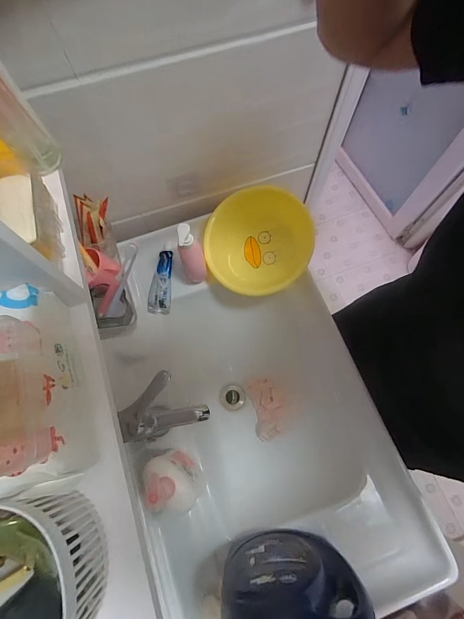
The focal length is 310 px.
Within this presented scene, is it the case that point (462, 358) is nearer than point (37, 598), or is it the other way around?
point (37, 598)

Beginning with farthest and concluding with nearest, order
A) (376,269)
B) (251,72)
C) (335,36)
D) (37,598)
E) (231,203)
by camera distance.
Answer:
(376,269) > (231,203) > (251,72) > (335,36) > (37,598)

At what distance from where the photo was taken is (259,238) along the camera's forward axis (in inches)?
28.20

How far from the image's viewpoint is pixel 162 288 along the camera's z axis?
0.703m

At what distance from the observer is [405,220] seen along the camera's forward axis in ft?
4.673

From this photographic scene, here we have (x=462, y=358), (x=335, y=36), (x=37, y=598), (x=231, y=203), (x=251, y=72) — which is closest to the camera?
(x=37, y=598)

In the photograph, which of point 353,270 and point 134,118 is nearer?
point 134,118

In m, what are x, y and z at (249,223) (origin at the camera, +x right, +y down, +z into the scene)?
(0.039, -0.194, 0.702)

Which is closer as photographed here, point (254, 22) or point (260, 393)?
point (254, 22)

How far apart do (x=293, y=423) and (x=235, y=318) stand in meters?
0.267

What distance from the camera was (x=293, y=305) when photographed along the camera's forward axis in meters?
0.746

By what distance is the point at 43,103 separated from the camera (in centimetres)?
43.2

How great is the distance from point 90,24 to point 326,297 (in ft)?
4.383

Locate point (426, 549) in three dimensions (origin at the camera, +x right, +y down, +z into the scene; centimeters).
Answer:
(32.1, 39.7, 51.8)

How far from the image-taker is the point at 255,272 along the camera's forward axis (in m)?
0.696

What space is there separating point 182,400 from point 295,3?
70.3cm

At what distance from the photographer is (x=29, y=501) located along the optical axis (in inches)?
8.39

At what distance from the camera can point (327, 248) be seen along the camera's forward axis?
157.7 centimetres

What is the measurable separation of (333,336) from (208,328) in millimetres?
290

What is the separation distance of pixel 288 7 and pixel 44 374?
532 mm

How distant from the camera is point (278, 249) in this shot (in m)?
0.704

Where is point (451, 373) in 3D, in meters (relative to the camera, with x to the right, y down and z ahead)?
(0.295, 0.087, 0.421)

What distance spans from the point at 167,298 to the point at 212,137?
337 mm
